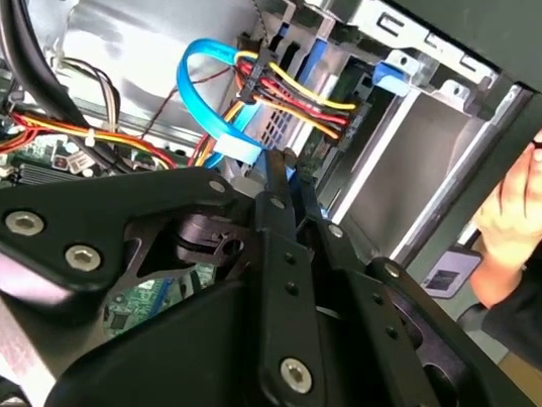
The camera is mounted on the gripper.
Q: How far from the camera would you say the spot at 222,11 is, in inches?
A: 11.4in
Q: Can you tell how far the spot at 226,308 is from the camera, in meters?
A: 0.080m
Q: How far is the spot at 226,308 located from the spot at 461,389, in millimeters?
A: 58mm
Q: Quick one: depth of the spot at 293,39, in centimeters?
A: 23.5cm
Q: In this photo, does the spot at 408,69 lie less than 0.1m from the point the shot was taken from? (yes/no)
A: No
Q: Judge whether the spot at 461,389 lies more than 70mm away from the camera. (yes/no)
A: Yes
